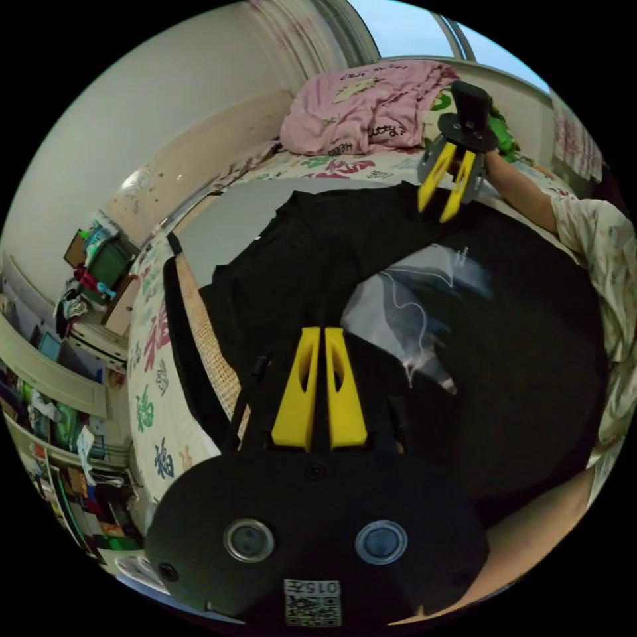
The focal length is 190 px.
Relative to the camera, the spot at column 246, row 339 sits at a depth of 10 in.
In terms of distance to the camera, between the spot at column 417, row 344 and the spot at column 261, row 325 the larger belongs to the spot at column 261, row 325.
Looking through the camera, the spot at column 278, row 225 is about 15 in away.
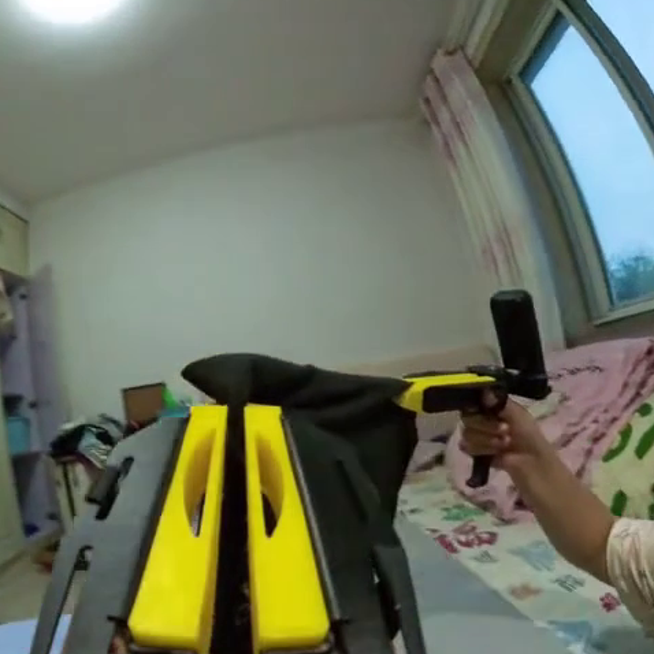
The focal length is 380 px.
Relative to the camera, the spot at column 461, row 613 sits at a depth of 24 in.
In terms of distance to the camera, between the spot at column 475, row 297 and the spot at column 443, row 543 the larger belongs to the spot at column 475, row 297.
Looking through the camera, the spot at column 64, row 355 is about 100 in away.
